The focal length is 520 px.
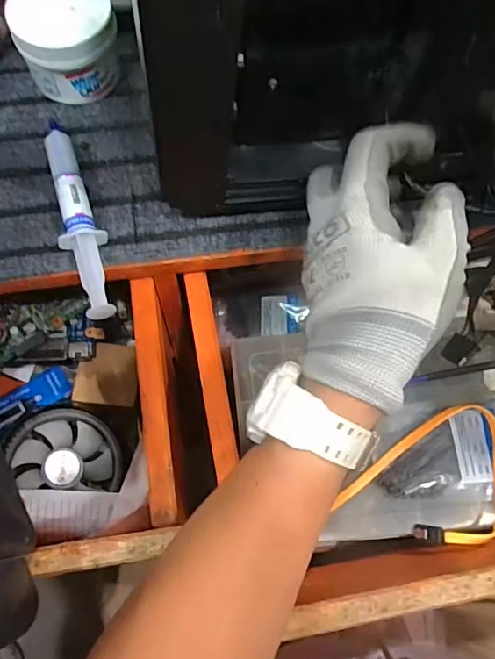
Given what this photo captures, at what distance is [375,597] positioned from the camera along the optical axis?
31.8cm

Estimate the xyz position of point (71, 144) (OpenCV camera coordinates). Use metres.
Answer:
(-0.141, -0.148, 0.414)

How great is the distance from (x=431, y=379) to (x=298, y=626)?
0.246 meters

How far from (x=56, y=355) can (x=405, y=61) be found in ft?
1.194

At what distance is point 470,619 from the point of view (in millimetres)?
472

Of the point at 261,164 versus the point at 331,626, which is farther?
the point at 261,164

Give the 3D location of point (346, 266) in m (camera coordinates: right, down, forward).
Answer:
(0.052, -0.033, 0.273)

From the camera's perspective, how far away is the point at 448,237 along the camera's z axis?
10.33 inches

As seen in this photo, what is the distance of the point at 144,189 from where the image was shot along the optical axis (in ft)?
1.331

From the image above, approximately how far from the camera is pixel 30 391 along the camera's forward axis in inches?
19.77

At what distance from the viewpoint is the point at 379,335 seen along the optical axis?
0.262m

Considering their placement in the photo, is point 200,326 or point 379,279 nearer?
point 379,279

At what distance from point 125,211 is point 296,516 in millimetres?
261

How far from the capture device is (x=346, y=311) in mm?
268

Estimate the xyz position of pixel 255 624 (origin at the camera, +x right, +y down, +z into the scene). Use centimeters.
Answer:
(0.4, 14.8, 25.4)

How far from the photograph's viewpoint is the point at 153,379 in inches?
14.79

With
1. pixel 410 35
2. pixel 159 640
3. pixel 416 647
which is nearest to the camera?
pixel 159 640

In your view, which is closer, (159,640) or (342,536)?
(159,640)

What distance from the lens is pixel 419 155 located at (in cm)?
30.2

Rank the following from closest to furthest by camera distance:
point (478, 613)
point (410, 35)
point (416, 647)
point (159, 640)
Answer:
point (159, 640)
point (410, 35)
point (416, 647)
point (478, 613)

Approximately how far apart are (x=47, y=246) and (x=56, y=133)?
9.1 cm

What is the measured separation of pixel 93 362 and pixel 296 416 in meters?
0.281

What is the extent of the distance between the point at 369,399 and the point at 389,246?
7.8 cm
